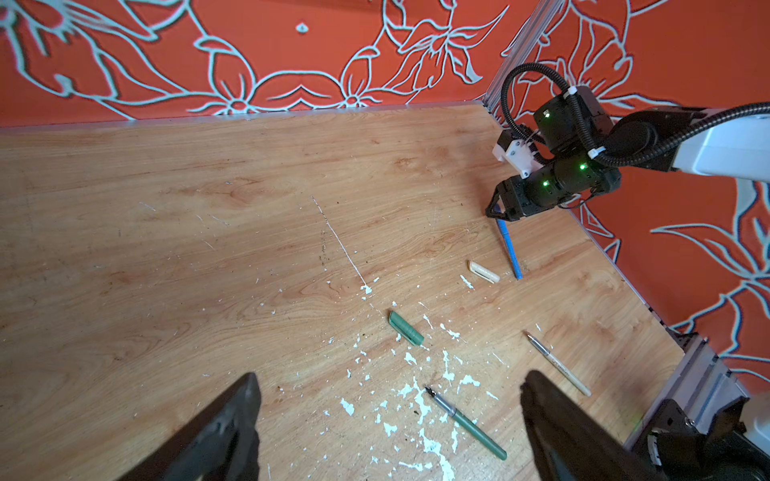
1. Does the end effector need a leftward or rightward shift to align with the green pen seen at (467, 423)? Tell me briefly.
My answer: right.
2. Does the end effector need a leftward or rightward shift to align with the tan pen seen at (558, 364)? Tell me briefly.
My answer: right.
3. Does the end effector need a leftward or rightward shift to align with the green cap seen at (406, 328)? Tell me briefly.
My answer: right.
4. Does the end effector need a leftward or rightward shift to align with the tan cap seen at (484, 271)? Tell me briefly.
My answer: right.
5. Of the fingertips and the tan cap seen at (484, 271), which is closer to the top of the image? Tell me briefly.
The tan cap seen at (484, 271) is closer to the top edge than the fingertips.
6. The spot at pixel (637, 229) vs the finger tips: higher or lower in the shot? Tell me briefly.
In the shot, the spot at pixel (637, 229) appears higher than the finger tips.
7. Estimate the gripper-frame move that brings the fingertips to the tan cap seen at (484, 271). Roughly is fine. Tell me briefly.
It's 7 in right, 7 in down and 13 in forward.
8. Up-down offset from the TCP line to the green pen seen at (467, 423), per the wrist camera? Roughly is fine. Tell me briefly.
That's 11 in down, gripper frame.
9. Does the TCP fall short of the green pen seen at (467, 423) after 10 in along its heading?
no
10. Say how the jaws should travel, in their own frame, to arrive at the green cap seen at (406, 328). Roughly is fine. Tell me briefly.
Move 1 in right, 8 in down and 9 in forward.
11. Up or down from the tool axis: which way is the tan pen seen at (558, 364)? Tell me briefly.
Go down.
